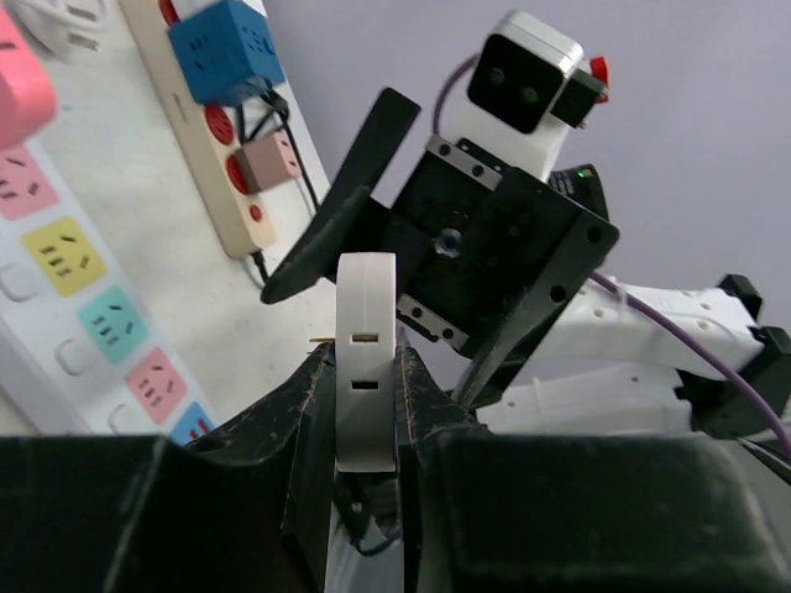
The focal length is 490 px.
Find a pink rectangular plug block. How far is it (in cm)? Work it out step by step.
Location: (267, 161)
Edges: (243, 172), (293, 151)
Apparent size = sqrt((293 - 243)^2 + (172 - 151)^2) = 54 px
Actual size ≈ 4.7 cm
Distance = focal length * actual size / apparent size = 490 * 4.7 / 54 = 42.6 cm
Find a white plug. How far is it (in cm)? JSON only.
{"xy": [67, 30], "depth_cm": 30.2}
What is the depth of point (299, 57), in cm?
70.2
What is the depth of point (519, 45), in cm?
21.4
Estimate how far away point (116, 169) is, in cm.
33.2
